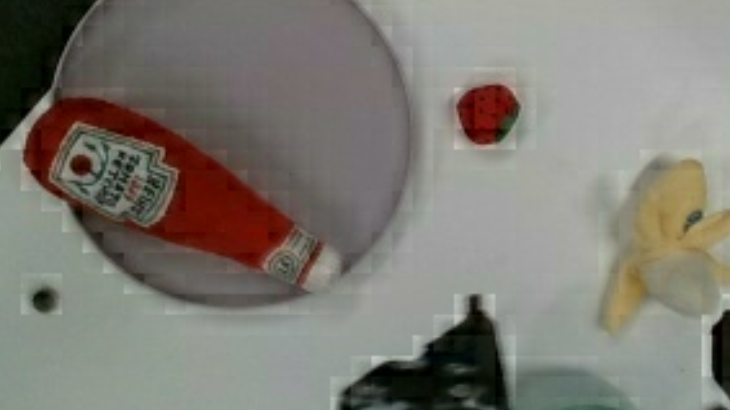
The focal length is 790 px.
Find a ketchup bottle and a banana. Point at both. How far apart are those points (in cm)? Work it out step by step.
Ketchup bottle: at (174, 197), depth ~ 51.4 cm
Banana: at (669, 243), depth ~ 56.6 cm
Offset across the image ~ 33.6 cm
Depth offset = 56.6 - 51.4 = 5.2 cm
Total distance = sqrt(offset across the image**2 + depth offset**2) = sqrt(33.6**2 + 5.2**2) = 34.0 cm
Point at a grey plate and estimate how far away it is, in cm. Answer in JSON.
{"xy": [285, 45], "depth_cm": 57.9}
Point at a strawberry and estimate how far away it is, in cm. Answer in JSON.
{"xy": [488, 112], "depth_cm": 57.4}
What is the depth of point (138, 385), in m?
0.57
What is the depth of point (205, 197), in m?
0.52
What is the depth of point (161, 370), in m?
0.57
